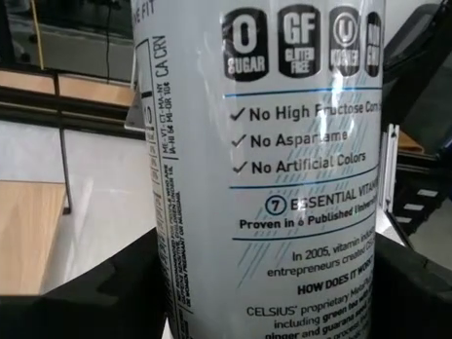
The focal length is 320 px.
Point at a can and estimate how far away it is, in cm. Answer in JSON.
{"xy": [259, 68], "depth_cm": 5.5}
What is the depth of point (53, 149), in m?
0.462
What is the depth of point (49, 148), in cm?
46.2
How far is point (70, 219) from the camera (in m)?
0.378
